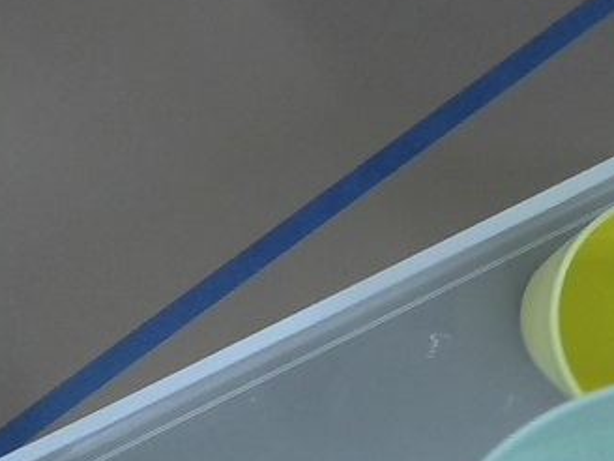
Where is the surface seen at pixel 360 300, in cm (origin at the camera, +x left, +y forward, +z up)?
(-1.4, 23.4, -1.9)

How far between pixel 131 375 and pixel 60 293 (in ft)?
0.136

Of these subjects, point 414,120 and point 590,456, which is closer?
point 590,456

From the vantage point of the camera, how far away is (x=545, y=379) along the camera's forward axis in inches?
12.90

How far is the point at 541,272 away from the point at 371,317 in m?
0.065

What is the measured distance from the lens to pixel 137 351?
330 mm

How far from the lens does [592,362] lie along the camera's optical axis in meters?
0.326

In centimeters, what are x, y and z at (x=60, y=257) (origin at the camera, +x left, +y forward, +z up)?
(9.4, 33.3, -1.0)

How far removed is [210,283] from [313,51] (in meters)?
0.099

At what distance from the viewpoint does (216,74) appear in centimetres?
34.0

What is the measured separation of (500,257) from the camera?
13.06 inches

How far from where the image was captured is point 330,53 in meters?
0.341

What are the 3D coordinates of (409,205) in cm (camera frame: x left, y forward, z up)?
(-3.9, 33.5, 1.0)

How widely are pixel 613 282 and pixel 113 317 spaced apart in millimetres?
190

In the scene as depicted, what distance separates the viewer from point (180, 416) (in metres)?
0.325

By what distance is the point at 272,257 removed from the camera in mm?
333

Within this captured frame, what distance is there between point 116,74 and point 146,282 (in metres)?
0.082

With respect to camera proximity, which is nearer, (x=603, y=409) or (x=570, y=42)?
(x=603, y=409)

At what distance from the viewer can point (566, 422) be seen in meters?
0.189

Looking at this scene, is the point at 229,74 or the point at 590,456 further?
the point at 229,74

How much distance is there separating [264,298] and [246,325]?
0.040 ft
